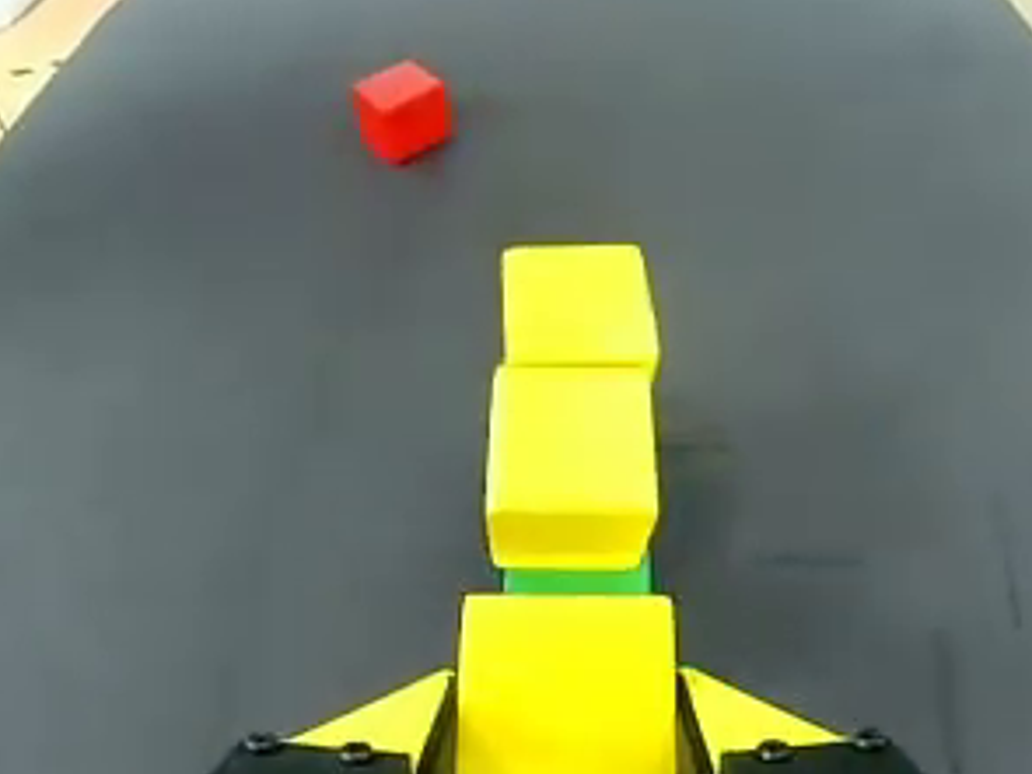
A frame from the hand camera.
grip width for the end yellow cube seen at 575,299 (inches) ... 1.2
the small red cube seen at 404,106 or the end yellow cube seen at 575,299 in front ... end yellow cube
